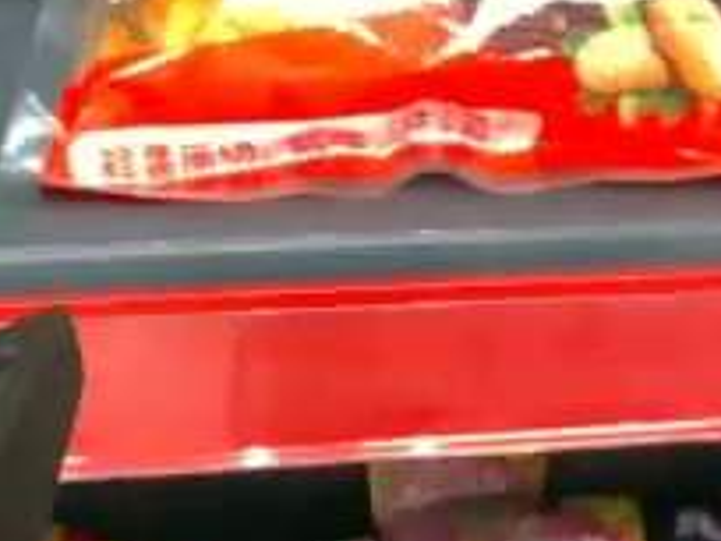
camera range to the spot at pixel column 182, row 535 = 0.697 m
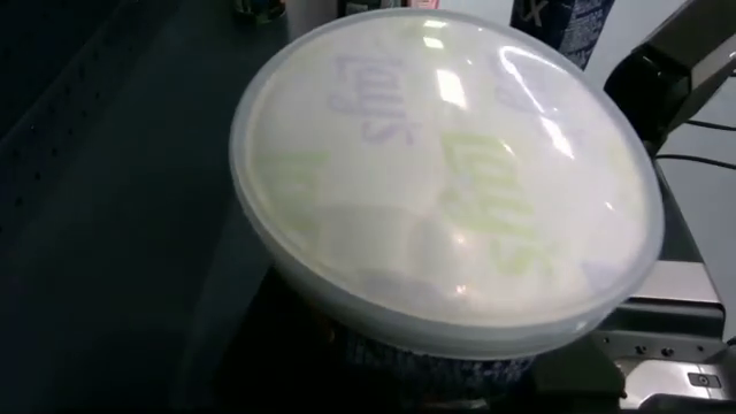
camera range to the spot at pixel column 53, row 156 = 0.319 m
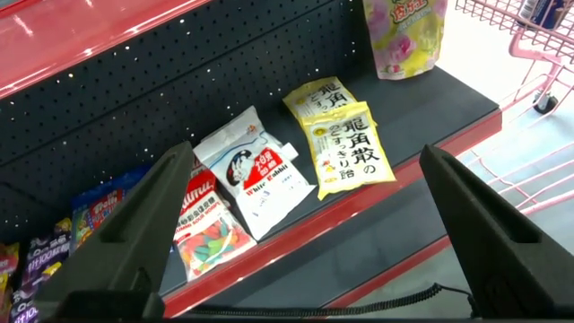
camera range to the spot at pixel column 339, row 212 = 0.511 m
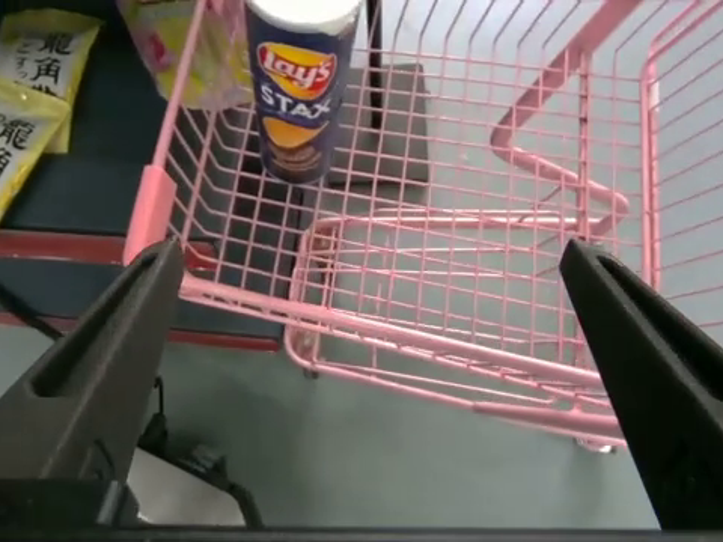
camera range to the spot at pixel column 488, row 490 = 0.955 m
